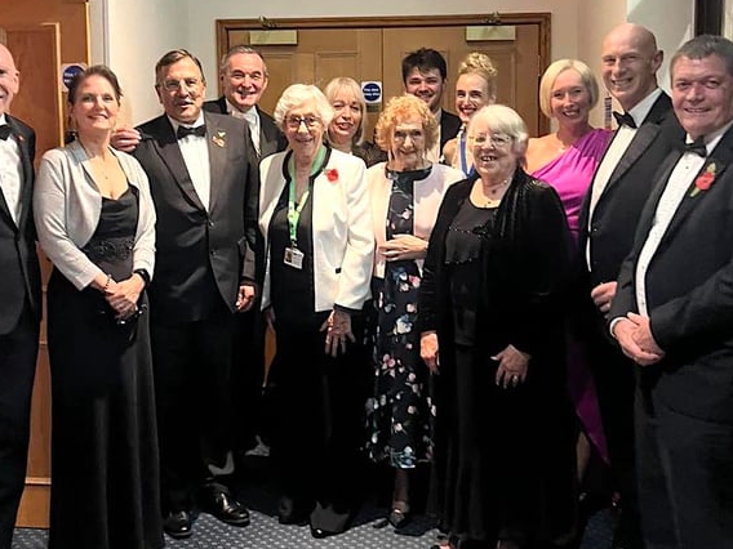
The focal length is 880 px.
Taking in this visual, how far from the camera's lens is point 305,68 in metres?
4.83

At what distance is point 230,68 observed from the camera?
346 centimetres

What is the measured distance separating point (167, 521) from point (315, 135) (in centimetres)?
147

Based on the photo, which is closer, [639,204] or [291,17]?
[639,204]

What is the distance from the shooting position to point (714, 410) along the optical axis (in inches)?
81.9

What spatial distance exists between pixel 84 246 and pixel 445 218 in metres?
1.12

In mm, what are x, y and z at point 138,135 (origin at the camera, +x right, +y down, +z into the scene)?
(-774, -472, 2988)

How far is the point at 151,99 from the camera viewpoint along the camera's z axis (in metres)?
3.97

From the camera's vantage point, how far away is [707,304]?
80.3 inches

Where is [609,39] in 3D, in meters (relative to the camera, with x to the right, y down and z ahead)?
(0.77, -0.75, 2.79)

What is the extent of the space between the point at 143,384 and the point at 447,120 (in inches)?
67.6

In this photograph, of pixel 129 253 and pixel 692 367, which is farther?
pixel 129 253

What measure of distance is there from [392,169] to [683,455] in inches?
55.2

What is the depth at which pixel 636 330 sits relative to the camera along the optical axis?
224cm

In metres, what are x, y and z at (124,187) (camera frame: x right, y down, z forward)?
(-0.75, -0.27, 2.72)

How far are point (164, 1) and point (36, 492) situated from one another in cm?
239

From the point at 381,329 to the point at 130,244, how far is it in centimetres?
89

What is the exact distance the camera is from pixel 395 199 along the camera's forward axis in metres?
3.05

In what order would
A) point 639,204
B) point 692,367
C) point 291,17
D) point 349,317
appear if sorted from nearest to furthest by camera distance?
1. point 692,367
2. point 639,204
3. point 349,317
4. point 291,17

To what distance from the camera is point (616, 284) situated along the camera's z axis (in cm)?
257

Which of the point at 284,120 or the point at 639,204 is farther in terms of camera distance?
the point at 284,120

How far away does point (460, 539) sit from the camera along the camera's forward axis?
2963 mm

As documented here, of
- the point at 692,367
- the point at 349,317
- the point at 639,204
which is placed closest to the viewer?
the point at 692,367
